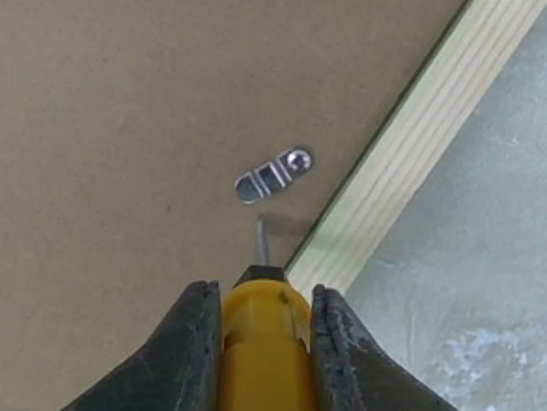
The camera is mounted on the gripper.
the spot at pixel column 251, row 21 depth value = 20.7 centimetres
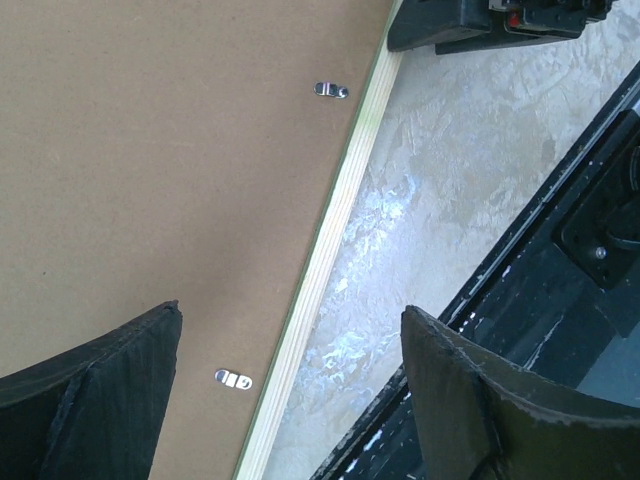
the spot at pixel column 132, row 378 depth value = 10.4 centimetres
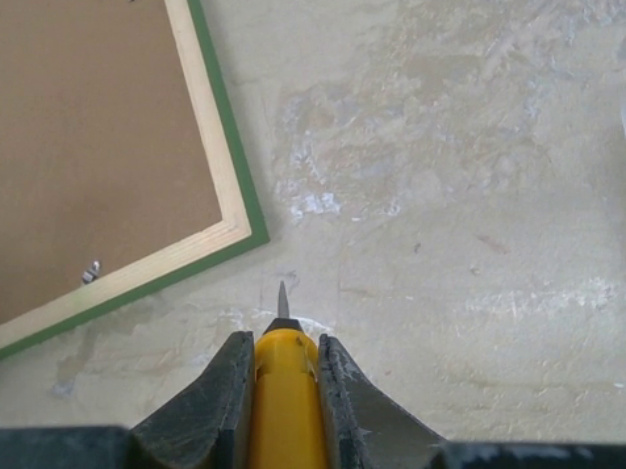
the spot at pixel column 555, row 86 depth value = 27.8 centimetres
